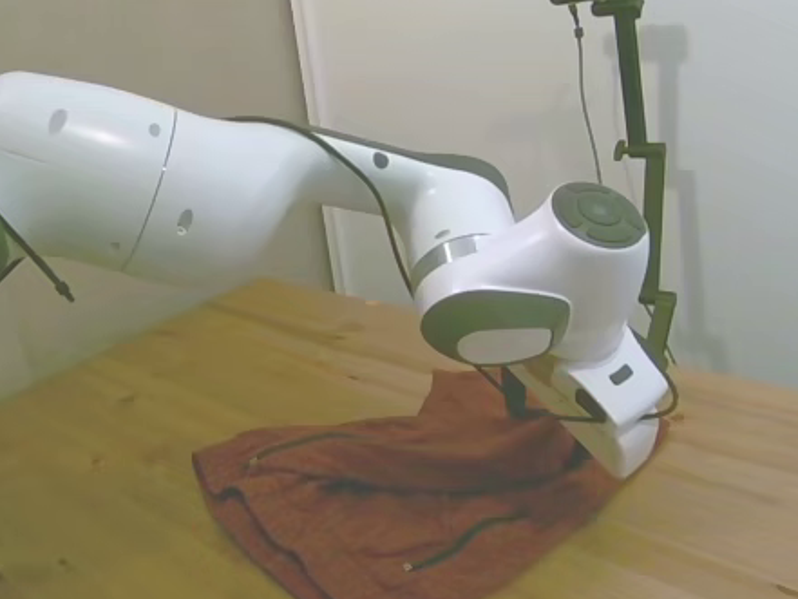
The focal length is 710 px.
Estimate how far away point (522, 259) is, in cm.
50.5
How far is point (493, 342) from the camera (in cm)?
51.7
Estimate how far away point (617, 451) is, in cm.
58.8
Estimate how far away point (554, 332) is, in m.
0.515
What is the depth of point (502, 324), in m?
0.502
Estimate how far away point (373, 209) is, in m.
0.585
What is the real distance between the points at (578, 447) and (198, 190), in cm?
46.6
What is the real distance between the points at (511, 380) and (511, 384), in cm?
0.6
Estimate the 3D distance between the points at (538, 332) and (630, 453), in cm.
16.4
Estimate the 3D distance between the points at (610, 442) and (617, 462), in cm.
1.7
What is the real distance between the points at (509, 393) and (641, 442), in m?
0.181
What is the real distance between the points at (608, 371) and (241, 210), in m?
0.341
